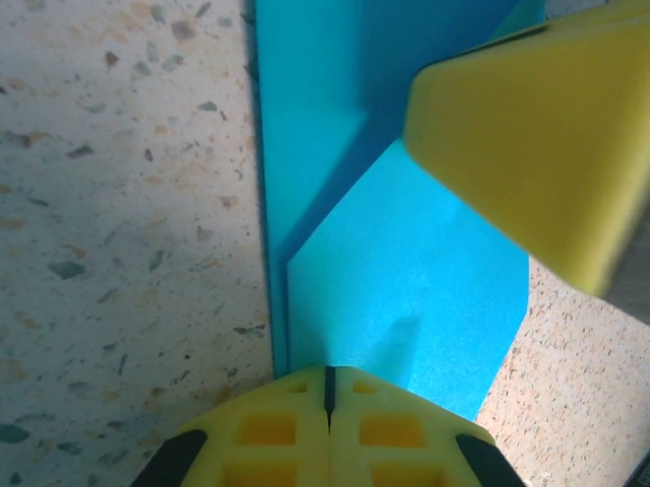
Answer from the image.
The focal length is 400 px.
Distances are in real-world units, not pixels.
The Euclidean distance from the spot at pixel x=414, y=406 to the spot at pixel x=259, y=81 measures 2.5 inches.
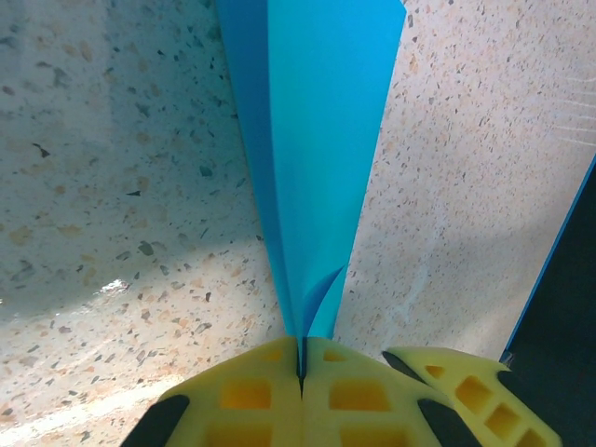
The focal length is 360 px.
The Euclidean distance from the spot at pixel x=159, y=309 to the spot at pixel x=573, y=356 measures 26.4 inches.
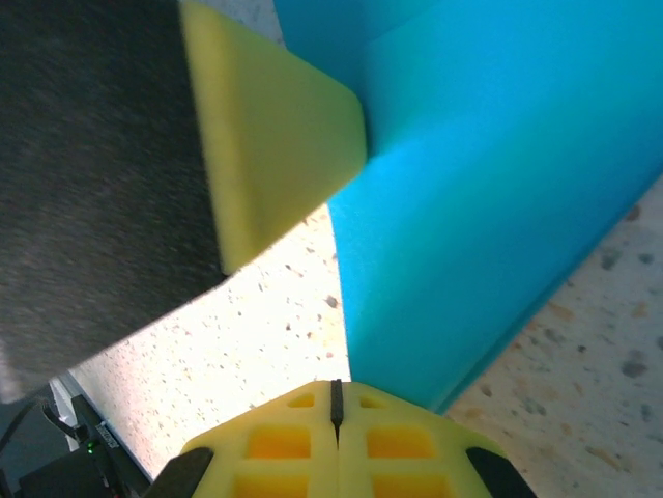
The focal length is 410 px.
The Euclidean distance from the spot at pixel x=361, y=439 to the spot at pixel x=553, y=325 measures 1.4 inches.
